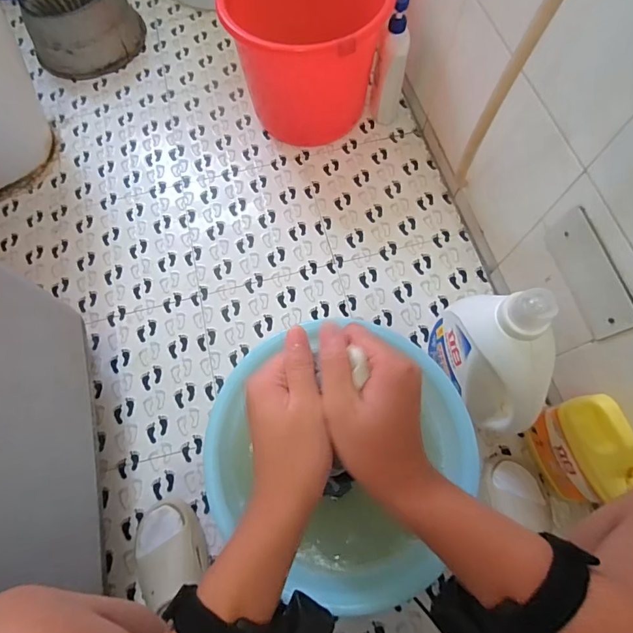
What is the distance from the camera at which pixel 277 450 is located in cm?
29.7

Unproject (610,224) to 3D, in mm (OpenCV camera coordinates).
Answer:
(386, -123, 576)

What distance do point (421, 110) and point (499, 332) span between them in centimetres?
69.3

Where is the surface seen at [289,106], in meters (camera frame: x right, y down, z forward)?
(-0.064, -0.488, 0.954)

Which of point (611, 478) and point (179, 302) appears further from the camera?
point (179, 302)

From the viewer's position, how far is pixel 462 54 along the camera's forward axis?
0.786 m

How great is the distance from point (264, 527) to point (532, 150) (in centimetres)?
67.4

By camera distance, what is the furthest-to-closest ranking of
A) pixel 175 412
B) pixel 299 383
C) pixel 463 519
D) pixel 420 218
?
pixel 420 218, pixel 175 412, pixel 299 383, pixel 463 519

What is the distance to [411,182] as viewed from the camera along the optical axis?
3.290ft

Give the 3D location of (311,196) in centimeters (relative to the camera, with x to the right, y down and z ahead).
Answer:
(-1.4, -28.7, 99.3)

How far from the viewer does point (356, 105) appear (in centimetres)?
101.0

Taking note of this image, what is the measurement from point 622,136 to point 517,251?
29.1cm

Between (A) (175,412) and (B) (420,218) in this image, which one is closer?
(A) (175,412)

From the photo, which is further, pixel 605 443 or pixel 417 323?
pixel 417 323

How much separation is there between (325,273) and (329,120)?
15.10 inches

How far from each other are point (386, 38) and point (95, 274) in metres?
0.815

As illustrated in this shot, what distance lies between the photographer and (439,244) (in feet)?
3.115

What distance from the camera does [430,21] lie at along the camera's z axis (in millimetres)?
865

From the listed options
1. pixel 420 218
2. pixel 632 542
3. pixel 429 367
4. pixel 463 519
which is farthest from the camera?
pixel 420 218

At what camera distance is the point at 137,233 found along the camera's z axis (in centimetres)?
97.1

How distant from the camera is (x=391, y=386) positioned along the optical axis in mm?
292

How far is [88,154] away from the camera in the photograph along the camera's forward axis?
104.6 centimetres

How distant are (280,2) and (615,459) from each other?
41.42 inches
